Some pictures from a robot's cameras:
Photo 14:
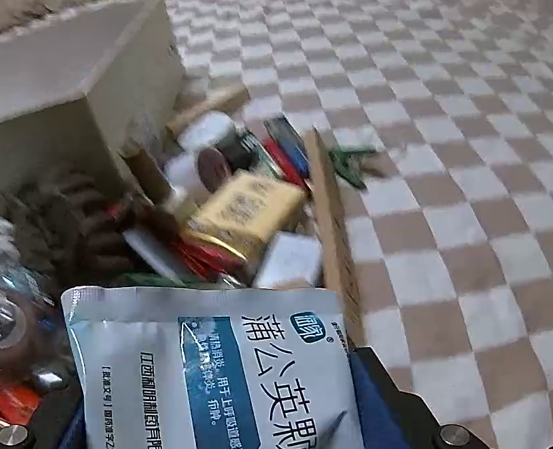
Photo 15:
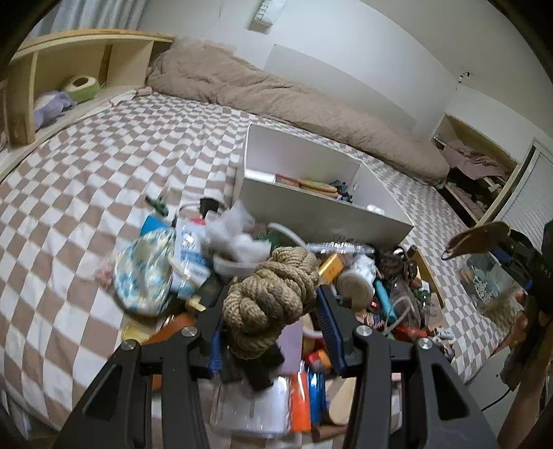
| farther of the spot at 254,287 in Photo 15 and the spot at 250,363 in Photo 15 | the spot at 250,363 in Photo 15 |
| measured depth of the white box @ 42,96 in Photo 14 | 23.3 cm |
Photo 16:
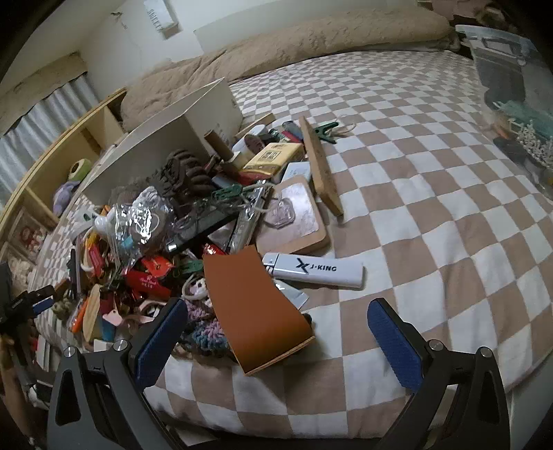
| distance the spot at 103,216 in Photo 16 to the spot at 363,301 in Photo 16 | 32.3 cm |
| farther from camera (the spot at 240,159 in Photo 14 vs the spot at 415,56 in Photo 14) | the spot at 415,56 in Photo 14 |
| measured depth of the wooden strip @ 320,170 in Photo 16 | 18.9 cm |
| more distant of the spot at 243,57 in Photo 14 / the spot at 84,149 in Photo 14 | the spot at 243,57 in Photo 14 |
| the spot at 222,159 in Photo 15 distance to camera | 49.2 cm |
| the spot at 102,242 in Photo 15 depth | 21.2 cm |
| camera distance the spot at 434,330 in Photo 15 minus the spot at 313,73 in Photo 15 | -69.5 cm |
